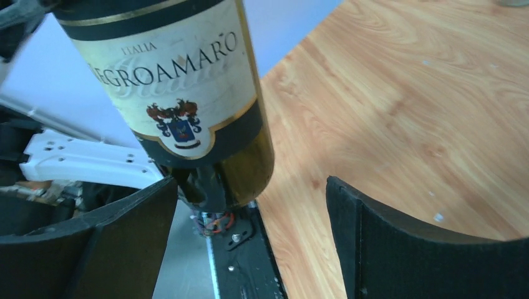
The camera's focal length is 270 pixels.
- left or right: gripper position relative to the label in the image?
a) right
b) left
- a) right
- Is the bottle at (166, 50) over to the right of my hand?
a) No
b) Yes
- a) No
